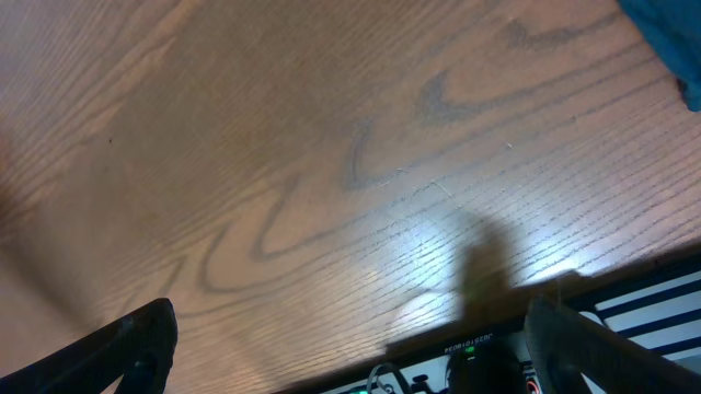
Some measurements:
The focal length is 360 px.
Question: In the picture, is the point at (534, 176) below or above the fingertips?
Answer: In the picture, the point at (534, 176) is above the fingertips.

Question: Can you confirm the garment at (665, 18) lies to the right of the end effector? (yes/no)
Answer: yes

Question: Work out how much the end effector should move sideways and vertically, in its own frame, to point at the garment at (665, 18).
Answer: It's 7.5 in to the right and 3.2 in up.

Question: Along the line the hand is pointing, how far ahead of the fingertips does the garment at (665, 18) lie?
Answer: 6.6 in along the approach axis.

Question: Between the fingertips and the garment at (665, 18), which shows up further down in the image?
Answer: The fingertips are further down in the image.

